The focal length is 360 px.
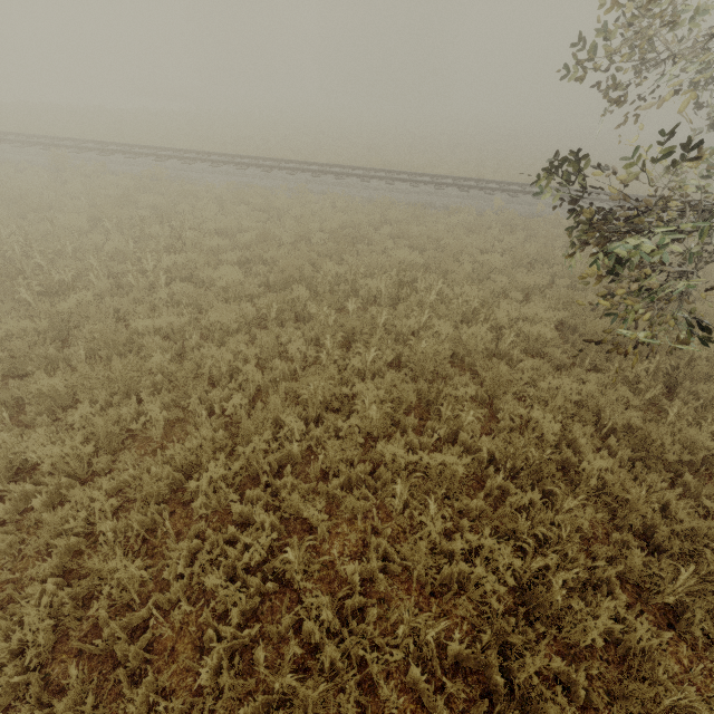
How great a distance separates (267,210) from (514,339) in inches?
392

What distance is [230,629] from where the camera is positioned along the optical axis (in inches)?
125

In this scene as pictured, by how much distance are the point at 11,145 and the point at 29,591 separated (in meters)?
20.8

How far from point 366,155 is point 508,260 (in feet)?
49.6

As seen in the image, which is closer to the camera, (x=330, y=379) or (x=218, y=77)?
(x=330, y=379)

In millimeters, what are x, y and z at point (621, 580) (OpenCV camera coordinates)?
(3024, 2553, 4074)

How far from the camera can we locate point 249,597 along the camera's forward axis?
138 inches

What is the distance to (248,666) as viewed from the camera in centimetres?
324

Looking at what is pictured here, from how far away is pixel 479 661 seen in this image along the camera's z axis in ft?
10.6

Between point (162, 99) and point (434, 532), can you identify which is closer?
point (434, 532)

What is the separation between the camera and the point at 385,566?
3.90 meters

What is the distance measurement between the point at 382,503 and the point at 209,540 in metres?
2.06

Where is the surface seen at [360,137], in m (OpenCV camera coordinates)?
(0.30, -16.68, 27.16)

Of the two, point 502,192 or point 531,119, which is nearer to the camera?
point 502,192

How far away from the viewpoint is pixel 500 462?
194 inches

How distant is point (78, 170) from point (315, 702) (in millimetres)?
18135

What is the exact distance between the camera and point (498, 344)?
298 inches

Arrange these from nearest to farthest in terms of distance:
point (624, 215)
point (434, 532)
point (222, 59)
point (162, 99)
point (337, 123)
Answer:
point (434, 532) < point (624, 215) < point (337, 123) < point (162, 99) < point (222, 59)

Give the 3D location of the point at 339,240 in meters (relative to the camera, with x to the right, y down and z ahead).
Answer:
(-0.51, -3.44, 10.53)

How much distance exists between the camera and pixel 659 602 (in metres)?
3.77

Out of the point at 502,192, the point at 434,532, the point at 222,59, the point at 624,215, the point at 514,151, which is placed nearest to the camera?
the point at 434,532
